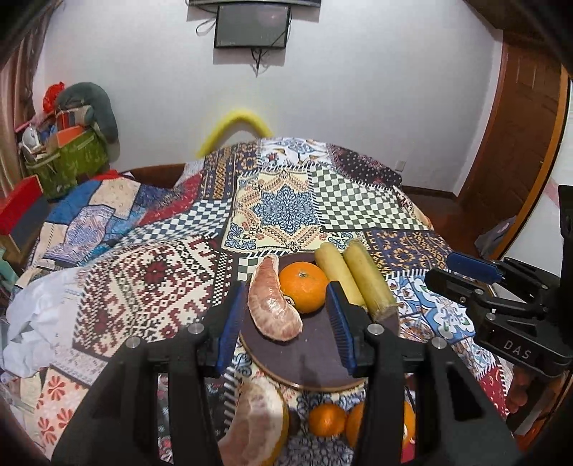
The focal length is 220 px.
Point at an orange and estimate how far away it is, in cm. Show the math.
Position in the image: (303, 286)
Endpoints: (290, 263), (321, 307)
Apparent span = √((321 - 290)² + (307 - 263)²) = 54 px
Actual span ≈ 6.1 cm
Depth = focal length × actual span / apparent span = 220 × 6.1 / 54 = 24.9 cm
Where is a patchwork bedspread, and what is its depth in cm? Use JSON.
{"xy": [150, 272], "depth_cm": 25.0}
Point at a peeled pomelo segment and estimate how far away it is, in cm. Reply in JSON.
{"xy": [273, 308], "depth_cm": 21.7}
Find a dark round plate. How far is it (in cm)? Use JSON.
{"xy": [307, 362], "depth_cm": 19.8}
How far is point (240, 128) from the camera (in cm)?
122.8
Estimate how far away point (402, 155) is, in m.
1.513
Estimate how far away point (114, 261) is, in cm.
24.8
